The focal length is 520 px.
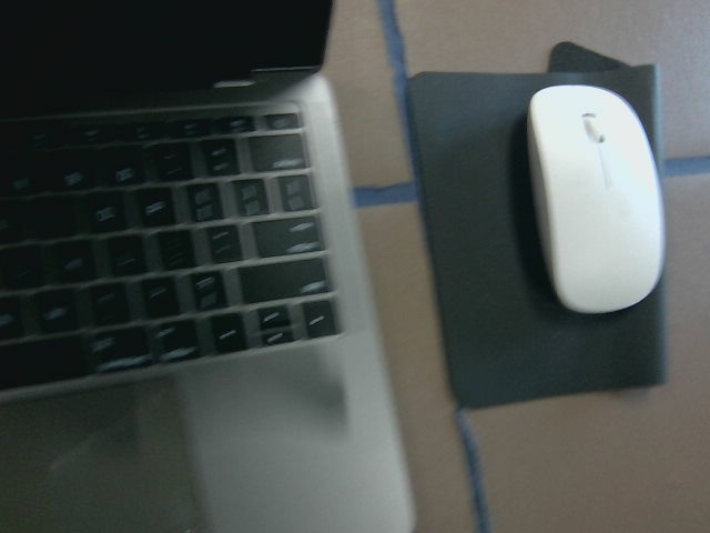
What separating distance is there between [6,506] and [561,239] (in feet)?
0.84

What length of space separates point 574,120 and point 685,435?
171mm

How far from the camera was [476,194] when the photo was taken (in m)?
0.25

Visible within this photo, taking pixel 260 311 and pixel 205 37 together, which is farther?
pixel 260 311

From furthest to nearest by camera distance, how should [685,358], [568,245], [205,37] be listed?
1. [685,358]
2. [568,245]
3. [205,37]

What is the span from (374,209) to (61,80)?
139 millimetres

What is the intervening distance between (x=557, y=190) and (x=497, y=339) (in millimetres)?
75

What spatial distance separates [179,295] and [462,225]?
0.436 feet

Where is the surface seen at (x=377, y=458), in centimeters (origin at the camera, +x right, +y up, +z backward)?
(1.0, -8.3, -22.6)

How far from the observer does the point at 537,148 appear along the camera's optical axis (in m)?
0.24

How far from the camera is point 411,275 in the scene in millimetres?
240

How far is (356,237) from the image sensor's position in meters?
0.23

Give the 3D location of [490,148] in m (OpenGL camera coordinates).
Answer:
(0.067, 0.060, -0.256)

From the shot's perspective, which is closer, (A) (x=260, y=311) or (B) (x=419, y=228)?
(A) (x=260, y=311)

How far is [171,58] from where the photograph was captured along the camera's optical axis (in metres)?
0.20

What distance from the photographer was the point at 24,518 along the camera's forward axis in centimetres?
19.5

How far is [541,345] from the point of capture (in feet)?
0.83

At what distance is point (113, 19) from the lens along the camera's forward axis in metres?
0.18

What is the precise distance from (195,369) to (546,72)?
225 millimetres

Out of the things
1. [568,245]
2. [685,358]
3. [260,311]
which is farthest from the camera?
[685,358]

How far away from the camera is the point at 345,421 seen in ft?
0.74

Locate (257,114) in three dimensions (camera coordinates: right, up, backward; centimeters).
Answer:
(-4.3, 6.8, -22.8)

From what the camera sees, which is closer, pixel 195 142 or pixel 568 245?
pixel 195 142
